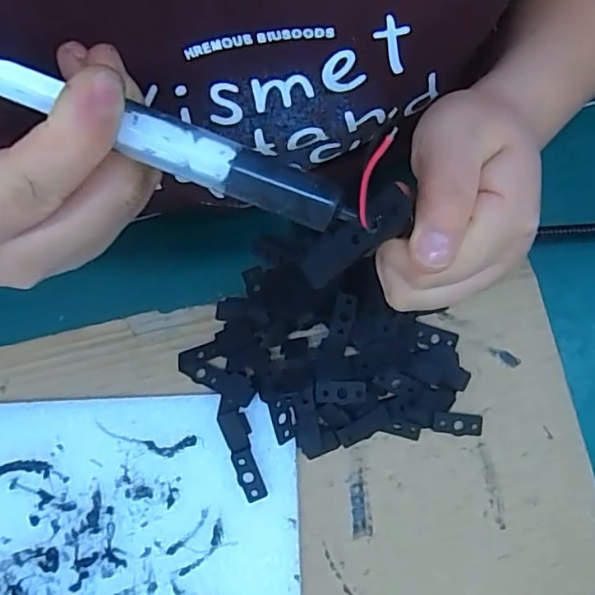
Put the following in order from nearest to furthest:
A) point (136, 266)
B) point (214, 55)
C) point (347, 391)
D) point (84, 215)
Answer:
point (84, 215)
point (214, 55)
point (347, 391)
point (136, 266)

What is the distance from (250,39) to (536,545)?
12.07 inches

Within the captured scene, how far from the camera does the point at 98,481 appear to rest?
13.68 inches

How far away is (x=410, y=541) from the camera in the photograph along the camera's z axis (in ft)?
1.092

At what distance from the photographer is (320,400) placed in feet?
1.091

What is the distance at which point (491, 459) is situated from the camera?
0.333 meters

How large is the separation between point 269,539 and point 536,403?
17.3 centimetres

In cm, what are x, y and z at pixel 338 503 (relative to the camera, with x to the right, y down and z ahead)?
(2.5, 12.0, 34.1)

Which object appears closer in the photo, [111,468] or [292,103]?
[292,103]

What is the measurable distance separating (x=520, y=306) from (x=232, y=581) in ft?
0.754

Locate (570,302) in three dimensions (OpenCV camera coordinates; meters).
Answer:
(0.169, 0.003, 0.338)

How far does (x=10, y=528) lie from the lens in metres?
0.349

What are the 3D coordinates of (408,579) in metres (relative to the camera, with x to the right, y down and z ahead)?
(0.064, 0.160, 0.330)

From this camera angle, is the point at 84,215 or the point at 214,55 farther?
the point at 214,55

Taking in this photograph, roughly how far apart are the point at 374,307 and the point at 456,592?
0.548ft

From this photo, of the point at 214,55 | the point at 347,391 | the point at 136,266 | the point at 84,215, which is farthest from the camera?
the point at 136,266

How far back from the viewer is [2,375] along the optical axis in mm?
373

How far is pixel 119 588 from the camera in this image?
13.30 inches

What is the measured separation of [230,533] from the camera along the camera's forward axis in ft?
1.100

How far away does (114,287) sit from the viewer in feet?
1.238

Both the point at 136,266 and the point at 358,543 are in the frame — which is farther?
the point at 136,266

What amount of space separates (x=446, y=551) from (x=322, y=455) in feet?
0.292

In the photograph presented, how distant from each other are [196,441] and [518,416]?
0.190 metres
